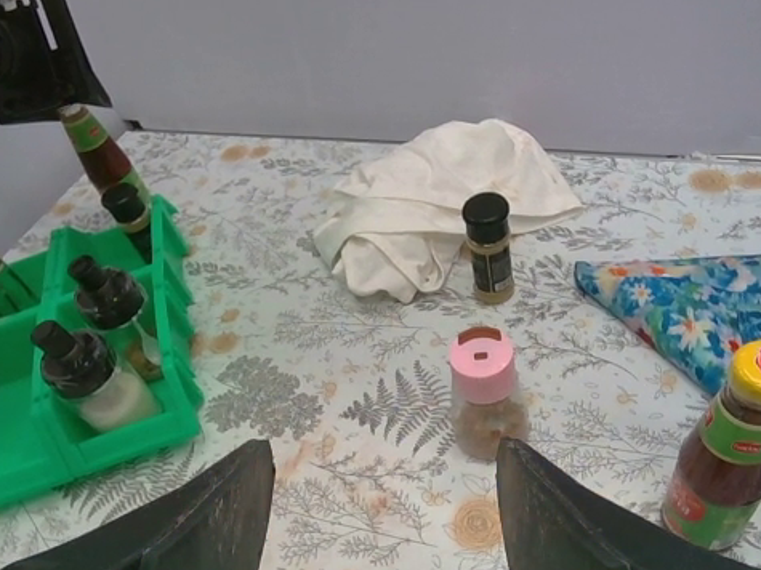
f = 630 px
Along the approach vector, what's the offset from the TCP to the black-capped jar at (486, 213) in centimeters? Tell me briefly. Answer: Approx. 37.1 cm.
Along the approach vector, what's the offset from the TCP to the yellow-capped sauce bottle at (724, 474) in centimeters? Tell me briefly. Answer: Approx. 10.3 cm.
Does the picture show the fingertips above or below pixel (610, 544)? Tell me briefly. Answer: The fingertips appear above pixel (610, 544) in the picture.
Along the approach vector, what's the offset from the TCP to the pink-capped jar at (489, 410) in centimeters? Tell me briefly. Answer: Approx. 19.7 cm.
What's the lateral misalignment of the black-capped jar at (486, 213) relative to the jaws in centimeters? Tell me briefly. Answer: 8.4 cm to the right or so.
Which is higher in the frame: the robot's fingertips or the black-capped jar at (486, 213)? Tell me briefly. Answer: In the frame, the black-capped jar at (486, 213) appears higher than the robot's fingertips.
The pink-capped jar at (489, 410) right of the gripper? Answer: yes
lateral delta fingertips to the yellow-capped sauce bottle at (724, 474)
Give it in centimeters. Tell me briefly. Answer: Roughly 19.1 cm to the right.
